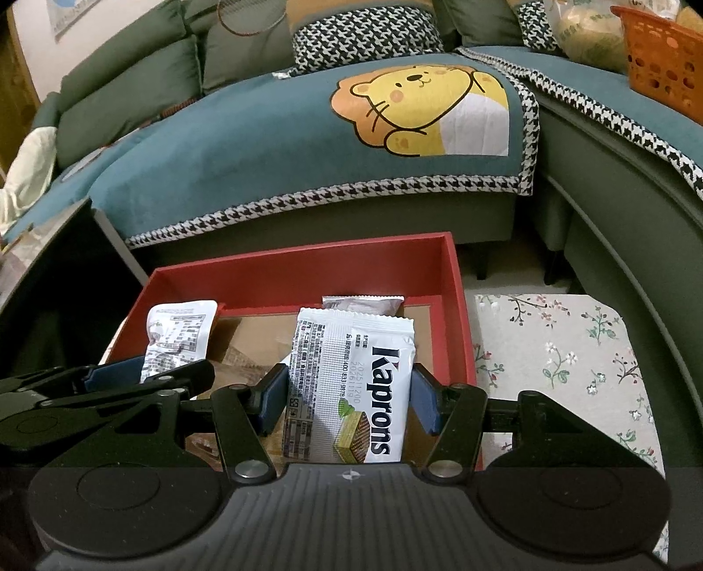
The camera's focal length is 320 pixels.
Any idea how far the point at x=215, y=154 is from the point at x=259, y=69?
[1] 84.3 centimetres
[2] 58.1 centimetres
2
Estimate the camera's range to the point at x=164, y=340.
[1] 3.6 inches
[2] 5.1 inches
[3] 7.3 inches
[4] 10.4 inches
3
